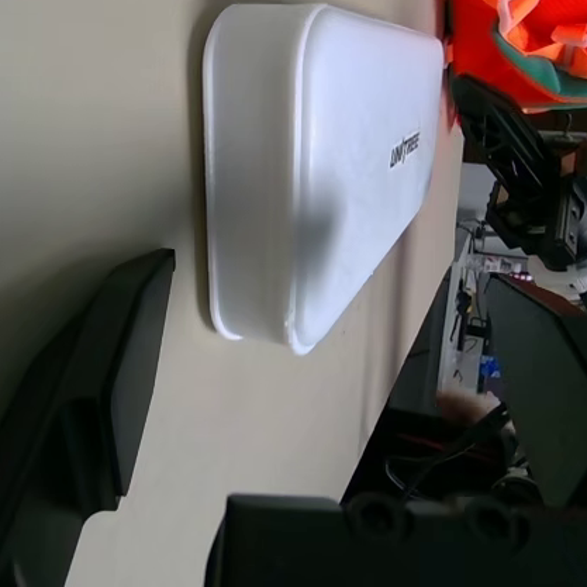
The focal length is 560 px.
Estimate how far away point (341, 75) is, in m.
0.14
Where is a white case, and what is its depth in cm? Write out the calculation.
Location: (323, 93)
Endpoints: (298, 352), (328, 6)
Size in the image = sqrt((328 - 298)^2 + (352 - 6)^2) = 347 px
Actual size ≈ 8.5 cm
Distance from the camera = focal length * actual size / size in the image = 560 * 8.5 / 347 = 13.7 cm
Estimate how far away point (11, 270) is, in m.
0.09
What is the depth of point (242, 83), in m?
0.12
